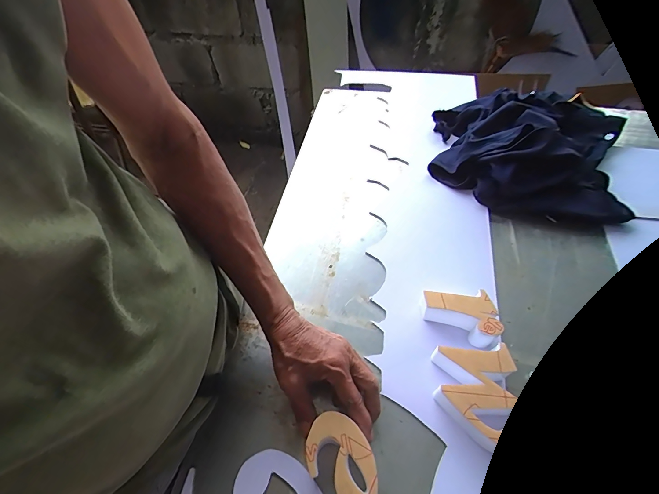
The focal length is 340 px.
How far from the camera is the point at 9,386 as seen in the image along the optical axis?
18.6 cm

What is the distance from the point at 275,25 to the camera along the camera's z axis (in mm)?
1253

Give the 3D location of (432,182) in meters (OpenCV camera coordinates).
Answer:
(0.185, -0.115, 0.611)

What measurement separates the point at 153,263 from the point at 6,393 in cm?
10.5

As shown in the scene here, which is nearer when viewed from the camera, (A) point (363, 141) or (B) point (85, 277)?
(B) point (85, 277)

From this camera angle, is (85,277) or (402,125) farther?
(402,125)

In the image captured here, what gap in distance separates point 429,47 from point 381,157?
90.9 centimetres

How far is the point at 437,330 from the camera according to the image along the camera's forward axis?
1.493ft

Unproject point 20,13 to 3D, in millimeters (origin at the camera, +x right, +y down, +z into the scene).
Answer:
(-140, -106, 155)

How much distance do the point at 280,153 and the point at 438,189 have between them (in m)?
1.28

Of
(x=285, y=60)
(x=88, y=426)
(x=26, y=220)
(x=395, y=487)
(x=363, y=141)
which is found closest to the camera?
(x=26, y=220)

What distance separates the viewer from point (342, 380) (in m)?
0.37

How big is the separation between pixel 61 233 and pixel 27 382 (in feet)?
0.28

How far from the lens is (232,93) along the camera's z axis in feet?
5.26

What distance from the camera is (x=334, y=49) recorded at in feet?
4.31

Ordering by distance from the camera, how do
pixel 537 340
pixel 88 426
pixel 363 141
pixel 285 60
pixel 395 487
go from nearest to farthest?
pixel 88 426
pixel 395 487
pixel 537 340
pixel 363 141
pixel 285 60

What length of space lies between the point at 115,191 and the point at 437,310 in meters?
0.38

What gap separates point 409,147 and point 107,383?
1.967ft

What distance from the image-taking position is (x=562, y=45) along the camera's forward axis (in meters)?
1.26

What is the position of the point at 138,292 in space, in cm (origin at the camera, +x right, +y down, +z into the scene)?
(-13.5, 3.2, 24.1)

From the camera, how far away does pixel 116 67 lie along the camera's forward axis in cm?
24.4

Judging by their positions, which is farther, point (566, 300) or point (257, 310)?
point (566, 300)

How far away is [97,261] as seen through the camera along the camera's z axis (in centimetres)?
21.3
